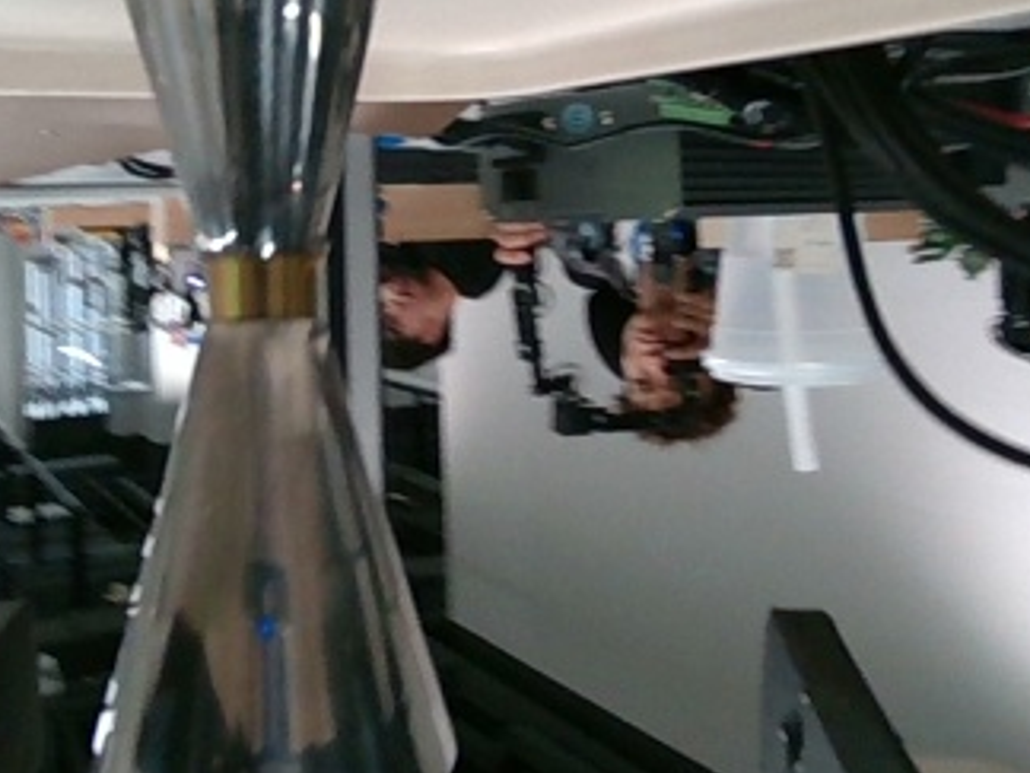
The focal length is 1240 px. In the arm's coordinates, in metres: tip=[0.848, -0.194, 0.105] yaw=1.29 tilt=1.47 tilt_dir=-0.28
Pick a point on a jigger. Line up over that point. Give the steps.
Jigger: pixel (281, 717)
Where the gripper would land: (370, 96)
Gap right in the image ≈ -0.011 m
Gap up in the image ≈ 0.030 m (measured parallel to the ground, though from here the point appears below the landing spot)
Image right, in the arm's axes = (cos(yaw), sin(yaw)) = (cos(1.29), sin(1.29)) = (0.277, 0.961)
Image up, in the arm's axes = (-sin(yaw), cos(yaw)) = (-0.961, 0.277)
Move = gap right × image right + gap up × image up = -0.011 × (0.277, 0.961) + 0.030 × (-0.961, 0.277) = (-0.032, -0.002) m
Goal = tip + move = (0.848, -0.194) + (-0.032, -0.002) = (0.816, -0.196) m
Length of the move = √((-0.032)² + (-0.002)²) = 0.032 m
Already lined up (within 0.02 m)? 0.032 ≥ 0.02, so no
